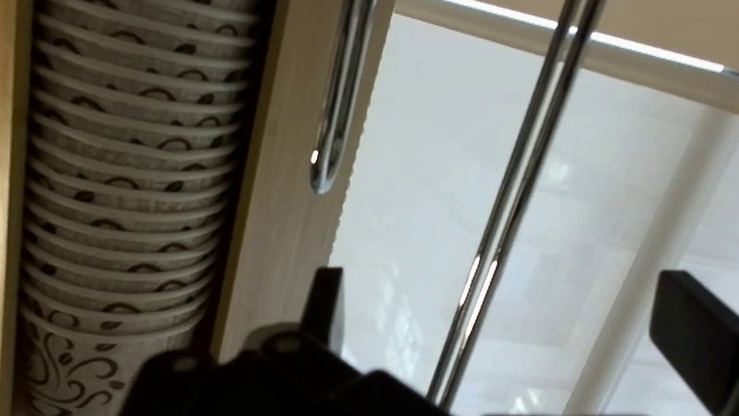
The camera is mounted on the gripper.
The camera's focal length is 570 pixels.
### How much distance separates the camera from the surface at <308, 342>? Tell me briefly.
Measured from the camera, the surface at <308, 342> is 11.5 centimetres away.

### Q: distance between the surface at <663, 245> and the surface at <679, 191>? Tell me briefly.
Measured in 3D, the distance from the surface at <663, 245> to the surface at <679, 191> is 7.2 centimetres.

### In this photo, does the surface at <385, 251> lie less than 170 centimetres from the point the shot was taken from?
Yes

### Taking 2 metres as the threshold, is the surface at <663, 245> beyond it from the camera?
No

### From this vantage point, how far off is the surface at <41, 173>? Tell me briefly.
From where the picture was taken, the surface at <41, 173> is about 23.0 centimetres away.

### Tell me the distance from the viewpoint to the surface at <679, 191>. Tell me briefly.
The distance from the camera to the surface at <679, 191> is 68.4 centimetres.

